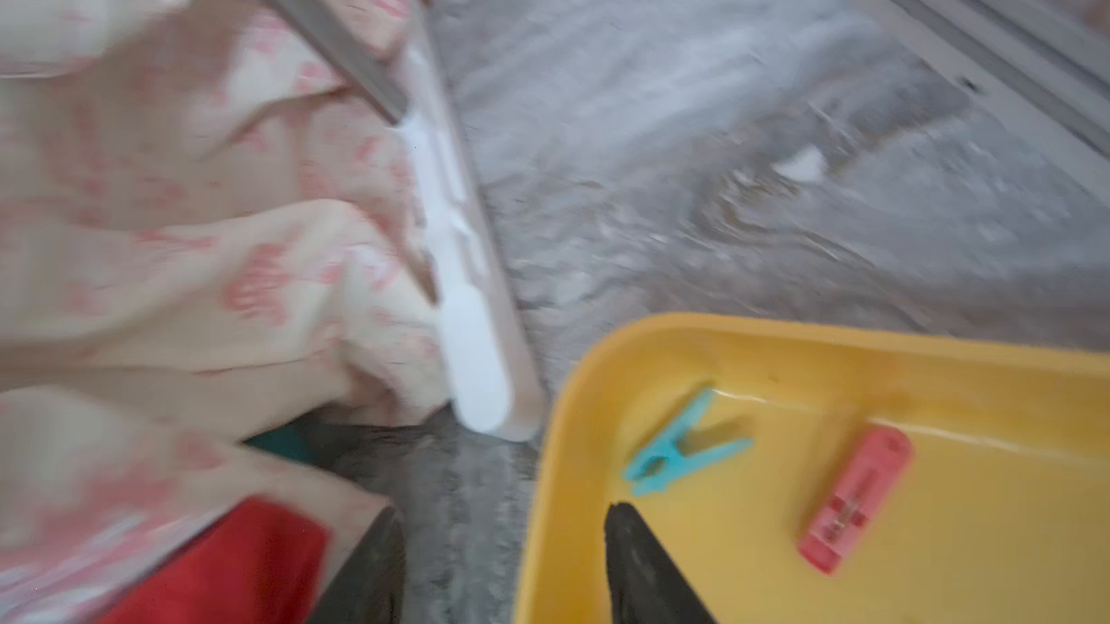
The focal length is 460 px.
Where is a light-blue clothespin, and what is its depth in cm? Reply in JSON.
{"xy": [670, 452], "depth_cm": 21.4}
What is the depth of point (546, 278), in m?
0.29
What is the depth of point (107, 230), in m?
0.21
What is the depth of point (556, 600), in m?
0.18
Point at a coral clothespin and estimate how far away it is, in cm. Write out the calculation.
Pixel: (853, 500)
Edge pixels: (815, 568), (896, 428)
Size in the image = √((896 - 815)² + (568 - 428)²) = 162 px
Physical size ≈ 6.1 cm
Distance from the camera = focal length × physical size / size in the image = 460 × 6.1 / 162 = 17.3 cm
